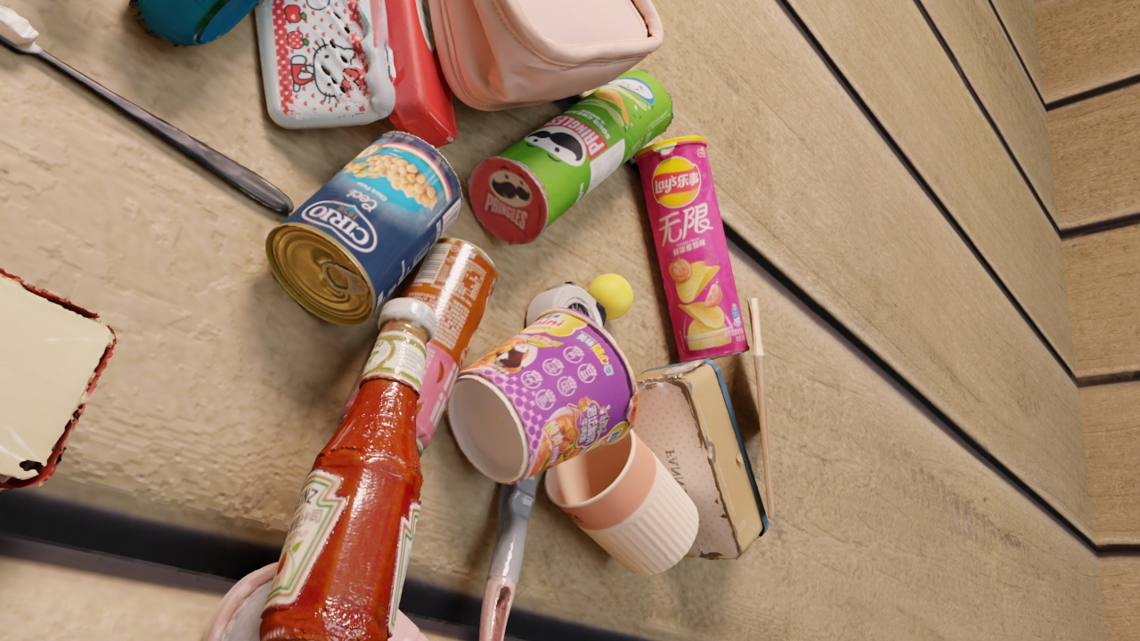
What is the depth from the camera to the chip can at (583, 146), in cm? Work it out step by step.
Edges: (481, 223), (656, 79)
True span parallel to the image plane ≈ 19.2 cm
Apparent span = √((656 - 481)² + (223 - 79)²) = 227 px
Focal length ≈ 820 px
Depth = focal length × true span / apparent span = 820 × 19.2 / 227 = 69.4 cm
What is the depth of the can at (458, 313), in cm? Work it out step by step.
Edges: (493, 261), (418, 446)
True span parallel to the image plane ≈ 13.2 cm
Apparent span = √((493 - 418)² + (446 - 261)²) = 200 px
Depth = focal length × true span / apparent span = 820 × 13.2 / 200 = 54.1 cm
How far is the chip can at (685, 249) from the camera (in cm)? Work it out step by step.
Edges: (668, 139), (715, 357)
True span parallel to the image plane ≈ 21.7 cm
Apparent span = √((715 - 668)² + (357 - 139)²) = 223 px
Depth = focal length × true span / apparent span = 820 × 21.7 / 223 = 79.8 cm
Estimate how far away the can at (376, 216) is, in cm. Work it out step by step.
Edges: (292, 298), (448, 162)
True span parallel to the image plane ≈ 13.1 cm
Apparent span = √((448 - 292)² + (298 - 162)²) = 207 px
Depth = focal length × true span / apparent span = 820 × 13.1 / 207 = 51.9 cm
